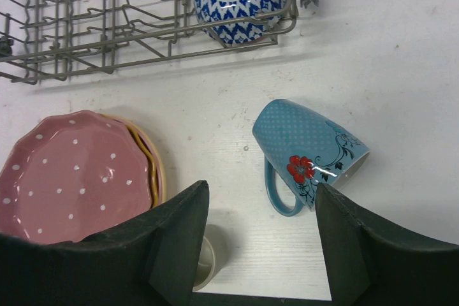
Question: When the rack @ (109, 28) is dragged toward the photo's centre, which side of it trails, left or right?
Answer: Left

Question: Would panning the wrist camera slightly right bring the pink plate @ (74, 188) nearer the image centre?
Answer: No

